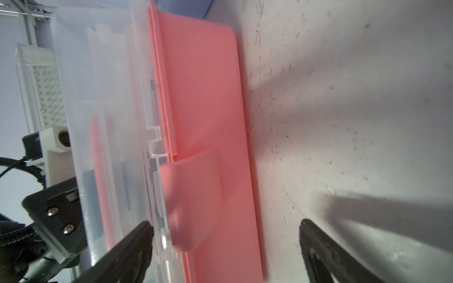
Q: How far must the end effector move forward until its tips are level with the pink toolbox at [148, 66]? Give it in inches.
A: 1.9
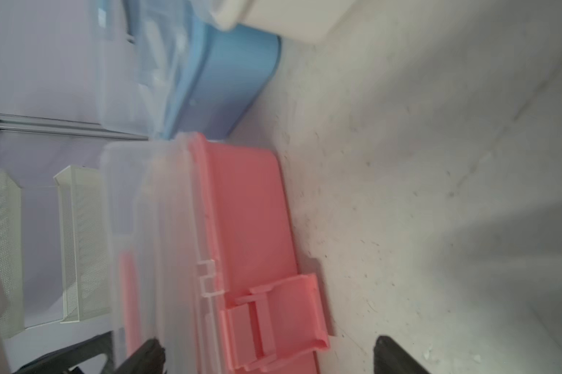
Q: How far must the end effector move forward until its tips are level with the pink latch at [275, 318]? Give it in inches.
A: 2.0
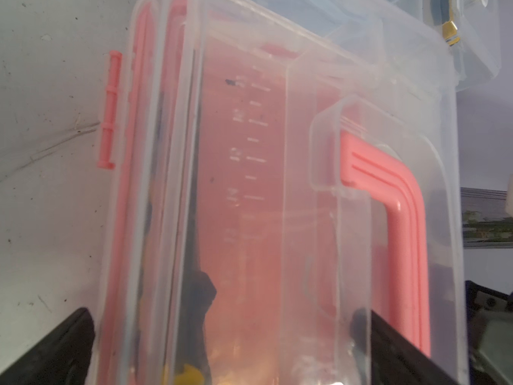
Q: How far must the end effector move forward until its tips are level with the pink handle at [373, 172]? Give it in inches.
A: 1.0
